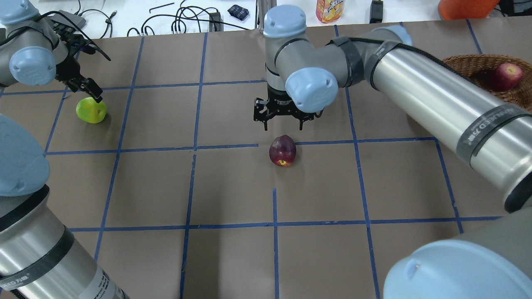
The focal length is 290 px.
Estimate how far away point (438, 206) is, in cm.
78.3
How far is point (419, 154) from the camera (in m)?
0.846
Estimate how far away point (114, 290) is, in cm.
45.0
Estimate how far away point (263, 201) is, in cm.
81.4
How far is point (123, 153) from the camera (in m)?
0.903
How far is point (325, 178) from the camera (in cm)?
83.2
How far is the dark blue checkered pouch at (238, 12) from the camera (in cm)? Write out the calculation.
True size ~ 8.8 cm
Endpoints: (229, 7), (247, 17)
Size in pixels = sqrt((247 - 229)**2 + (17 - 7)**2) = 21 px
Distance = focal length * true size / size in pixels = 290 * 8.8 / 21 = 121.5 cm
